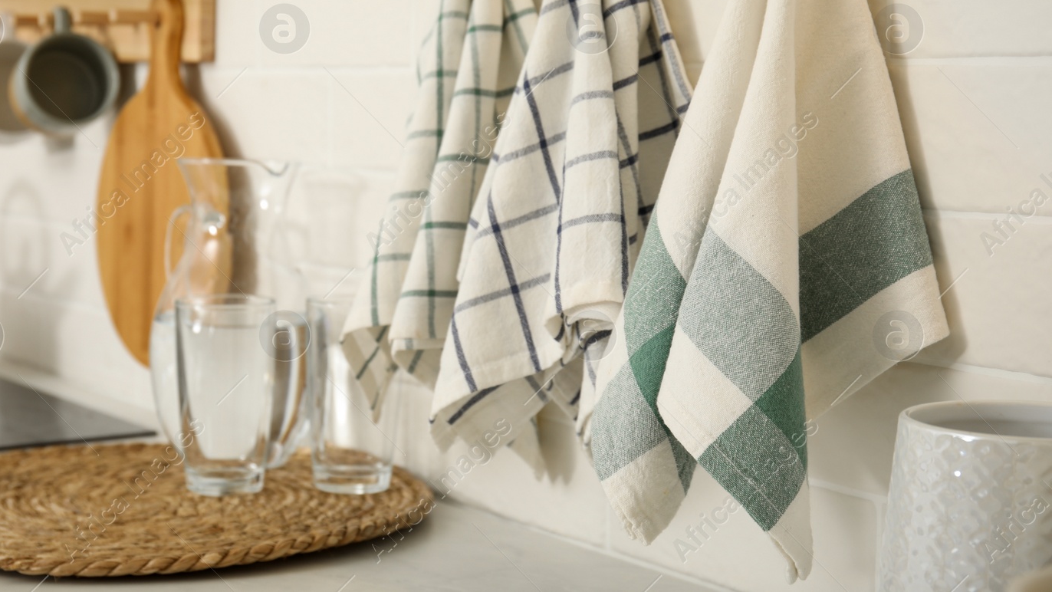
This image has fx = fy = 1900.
**Question:** distance camera the woven rattan placemat
Answer in cm.
**Answer:** 127

**Question:** Which one is farther, camera-wise: the hanging ceramic mug near (64,80) or the drinking glass near (234,387)?
**Answer:** hanging ceramic mug

**Question:** Is the point at (816,362) further away from the camera than the glass pitcher? Write 1 for yes and 0 for no.
**Answer:** 0

**Question:** Please tell me the depth of the kitchen towel near (770,251) as seen from the camera. Answer in cm.
**Answer:** 103

**Question:** Estimate how far from the lens the point at (585,268) is. Answer in cm.
**Answer:** 111

**Question:** Depth to the navy checkered towel near (564,192), please. Answer in cm.
**Answer:** 114

**Question:** How far from the drinking glass near (234,387) is the navy checkered towel near (564,192) (cm)?
**Answer:** 30

